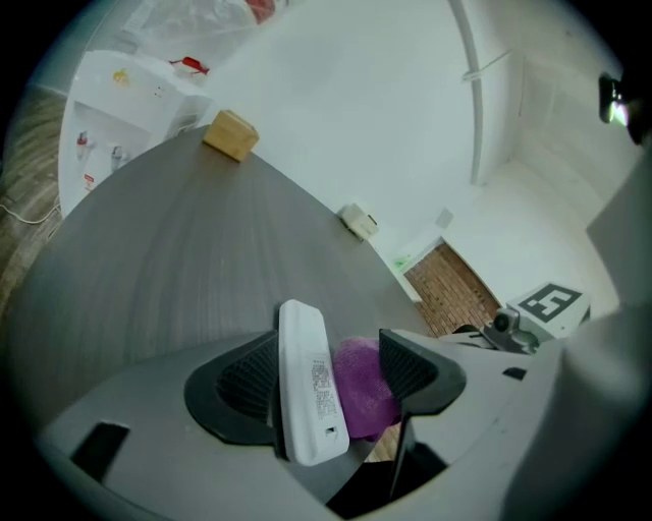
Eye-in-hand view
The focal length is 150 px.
What's the depth of the surface at (300,174) in this frame, in inches? Roughly is fine.
Answer: about 25 inches
Point to the white remote control. Don't guess: give missing if it isn't shown.
Answer: (308,383)
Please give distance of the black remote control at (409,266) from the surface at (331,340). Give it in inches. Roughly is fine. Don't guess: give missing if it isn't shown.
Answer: missing
